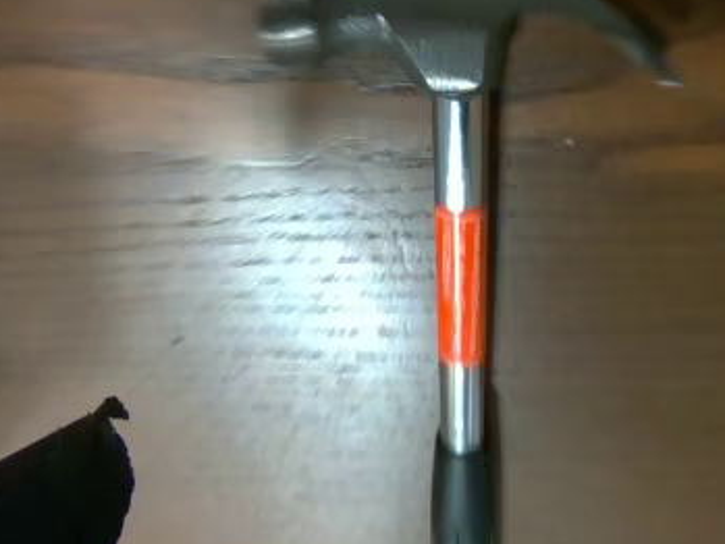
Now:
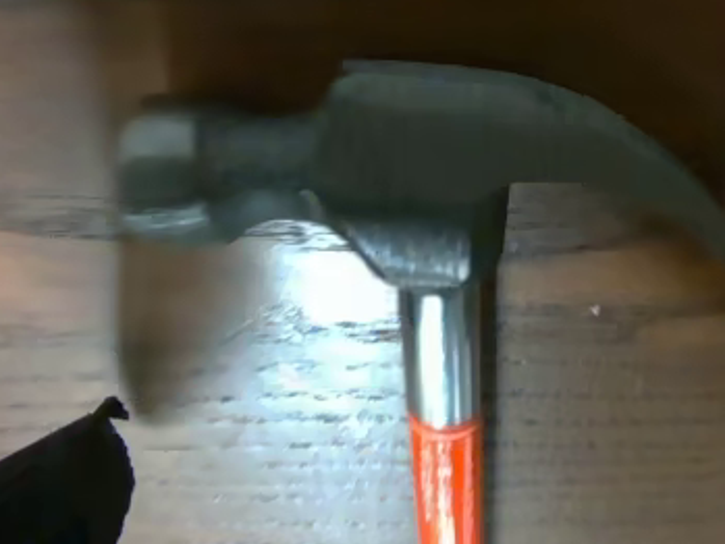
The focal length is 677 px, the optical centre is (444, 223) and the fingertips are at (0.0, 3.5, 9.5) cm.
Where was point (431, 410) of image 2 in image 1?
[452, 196]
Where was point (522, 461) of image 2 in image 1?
[516, 275]
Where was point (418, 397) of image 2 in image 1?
[442, 187]
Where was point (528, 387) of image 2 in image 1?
[522, 208]
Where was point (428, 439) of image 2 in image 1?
[449, 221]
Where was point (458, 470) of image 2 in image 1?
[469, 250]
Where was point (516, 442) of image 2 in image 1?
[511, 257]
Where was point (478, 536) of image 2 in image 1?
[482, 319]
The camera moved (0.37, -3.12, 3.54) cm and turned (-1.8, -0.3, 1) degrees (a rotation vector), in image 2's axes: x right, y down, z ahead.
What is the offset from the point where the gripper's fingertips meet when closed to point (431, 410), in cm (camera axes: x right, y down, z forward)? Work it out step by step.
Match in image 1: (452, 196)
Lens distortion: small
Without the rotation = (452, 196) rotated by (1.8, 0.3, -1) degrees = (455, 174)
Shift in y = 174 - 410 = -236 px
Pixels from centre = 174 - 223 = -49 px
Depth = (focal length * move down - pixels from centre * move ahead) / shift = (677 * (-3.12) - (-49) * 3.54) / (-236) = (-2112.24 - (-173.46)) / (-236) = -1938.78 / (-236) = 8.2 cm
Right of the camera = (x - centre x) * depth / focal length = (431 - 444) * 8.2 / 677 = -0.2 cm
Down from the camera = (y - centre y) * depth / focal length = (410 - 223) * 8.2 / 677 = 2.3 cm
Offset = (right, down, depth) - fingertips = (-0.2, 2.3, 8.2) - (0.0, 3.5, 9.5) = (-0.2, -1.2, -1.3) cm
Between the fingers? maybe
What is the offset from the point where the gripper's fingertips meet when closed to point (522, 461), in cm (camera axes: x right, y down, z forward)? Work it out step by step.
Match in image 1: (516, 275)
Lens distortion: small
Without the rotation = (516, 275) rotated by (1.8, 0.3, -1) degrees = (520, 252)
Shift in y = 252 - 461 = -209 px
Pixels from centre = 252 - 223 = 29 px
Depth = (focal length * move down - pixels from centre * move ahead) / shift = (677 * (-3.12) - 29 * 3.54) / (-209) = (-2112.24 - 102.66) / (-209) = -2214.9 / (-209) = 10.6 cm
Right of the camera = (x - centre x) * depth / focal length = (522 - 444) * 10.6 / 677 = 1.2 cm
Down from the camera = (y - centre y) * depth / focal length = (461 - 223) * 10.6 / 677 = 3.7 cm
Offset = (right, down, depth) - fingertips = (1.2, 3.7, 10.6) - (0.0, 3.5, 9.5) = (1.2, 0.2, 1.1) cm
Between the fingers? maybe
